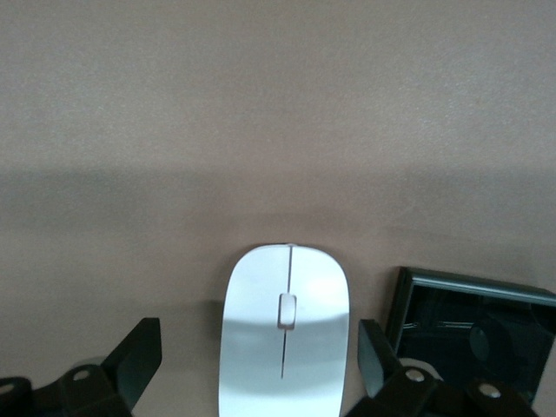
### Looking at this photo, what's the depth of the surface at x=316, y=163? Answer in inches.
From where the picture was taken, the surface at x=316, y=163 is about 6.2 inches away.

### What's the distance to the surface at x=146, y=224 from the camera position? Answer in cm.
The distance from the camera to the surface at x=146, y=224 is 16.3 centimeters.

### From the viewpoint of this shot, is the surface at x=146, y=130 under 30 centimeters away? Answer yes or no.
Yes.

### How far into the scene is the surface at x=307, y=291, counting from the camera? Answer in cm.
The depth of the surface at x=307, y=291 is 14.7 centimeters.

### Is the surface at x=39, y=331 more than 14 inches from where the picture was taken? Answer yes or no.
No.

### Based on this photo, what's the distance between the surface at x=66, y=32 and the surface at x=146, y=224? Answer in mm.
The estimated distance from the surface at x=146, y=224 to the surface at x=66, y=32 is 93 millimeters.

